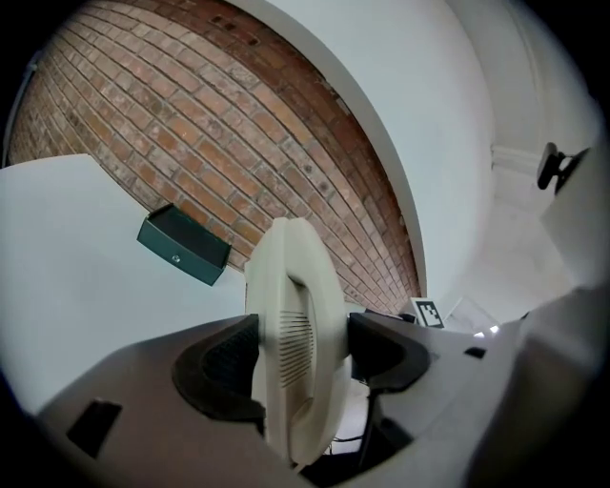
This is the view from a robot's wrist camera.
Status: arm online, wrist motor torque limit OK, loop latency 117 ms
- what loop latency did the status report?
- 117 ms
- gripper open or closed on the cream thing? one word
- Closed
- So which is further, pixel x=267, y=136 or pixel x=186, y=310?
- Pixel x=267, y=136
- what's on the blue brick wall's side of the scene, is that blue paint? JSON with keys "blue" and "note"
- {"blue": false, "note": "the bricks are reddish-brown, not blue"}
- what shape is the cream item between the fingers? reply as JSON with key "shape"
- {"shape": "oblong"}
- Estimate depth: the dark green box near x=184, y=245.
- Approximately 30.4 cm
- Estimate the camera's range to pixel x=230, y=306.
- Approximately 37.8 cm
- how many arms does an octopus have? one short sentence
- An octopus has eight arms.
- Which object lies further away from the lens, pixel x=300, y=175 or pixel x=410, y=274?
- Pixel x=410, y=274
